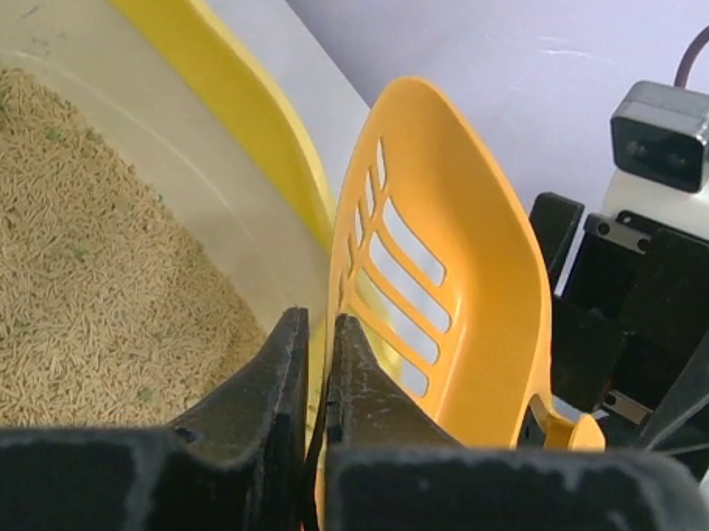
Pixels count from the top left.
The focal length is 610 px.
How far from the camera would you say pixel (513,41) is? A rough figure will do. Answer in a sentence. The z-distance from the camera to pixel (513,41) is 25 inches.
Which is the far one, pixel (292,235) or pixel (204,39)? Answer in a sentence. Comparing how far pixel (292,235) and pixel (204,39) are from the camera, the farther is pixel (292,235).
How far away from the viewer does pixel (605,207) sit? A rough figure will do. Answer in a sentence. The estimated depth of pixel (605,207) from the camera is 12 inches.
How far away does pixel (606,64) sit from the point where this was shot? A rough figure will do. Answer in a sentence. The camera sees pixel (606,64) at a depth of 25 inches.
